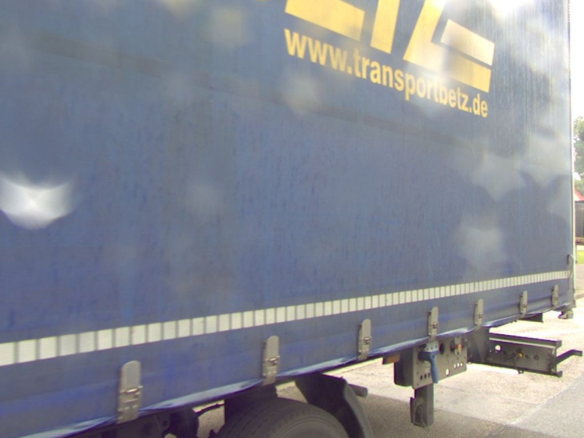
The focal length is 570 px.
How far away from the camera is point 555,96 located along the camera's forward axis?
4.12m

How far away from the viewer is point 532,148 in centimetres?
379

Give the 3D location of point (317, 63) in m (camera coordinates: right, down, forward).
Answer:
(0.08, -0.50, 1.92)

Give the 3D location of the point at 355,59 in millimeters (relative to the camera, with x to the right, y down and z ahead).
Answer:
(216, -551, 2099)

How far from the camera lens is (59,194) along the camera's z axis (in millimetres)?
1181

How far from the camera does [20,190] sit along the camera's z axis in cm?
124

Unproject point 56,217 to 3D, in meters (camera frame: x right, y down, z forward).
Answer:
(-0.51, 0.00, 1.16)

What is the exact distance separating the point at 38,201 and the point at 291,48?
3.19 ft

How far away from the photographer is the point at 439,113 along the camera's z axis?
2.90 meters

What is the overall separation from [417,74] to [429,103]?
0.54 feet

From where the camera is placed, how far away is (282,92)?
1.81 m

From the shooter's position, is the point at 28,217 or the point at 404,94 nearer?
the point at 28,217

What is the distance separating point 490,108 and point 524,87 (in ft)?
1.84

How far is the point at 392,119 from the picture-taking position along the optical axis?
2547mm

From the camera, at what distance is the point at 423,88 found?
109 inches

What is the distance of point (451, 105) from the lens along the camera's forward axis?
2990mm

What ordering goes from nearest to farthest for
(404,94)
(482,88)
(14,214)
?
(14,214) < (404,94) < (482,88)

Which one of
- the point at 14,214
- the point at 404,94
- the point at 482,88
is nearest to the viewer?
the point at 14,214

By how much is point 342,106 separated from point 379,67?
12.4 inches

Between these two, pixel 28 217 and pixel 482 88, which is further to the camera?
pixel 482 88

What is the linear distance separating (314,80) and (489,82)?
1.54 metres

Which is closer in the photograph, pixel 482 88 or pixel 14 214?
pixel 14 214

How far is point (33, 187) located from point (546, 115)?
11.9 feet
